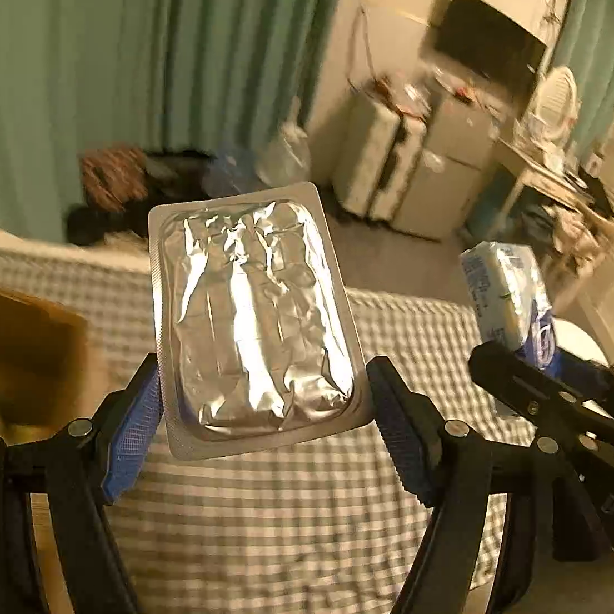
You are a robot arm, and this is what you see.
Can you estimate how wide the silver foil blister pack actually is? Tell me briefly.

The silver foil blister pack is roughly 2.6 in across.

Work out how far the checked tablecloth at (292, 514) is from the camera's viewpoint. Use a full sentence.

From where the picture was taken, the checked tablecloth is about 10.7 in away.

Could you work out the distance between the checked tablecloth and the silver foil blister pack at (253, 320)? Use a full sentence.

From the checked tablecloth to the silver foil blister pack it is 10.7 in.

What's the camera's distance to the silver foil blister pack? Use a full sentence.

The silver foil blister pack appears at a camera distance of 4.4 in.

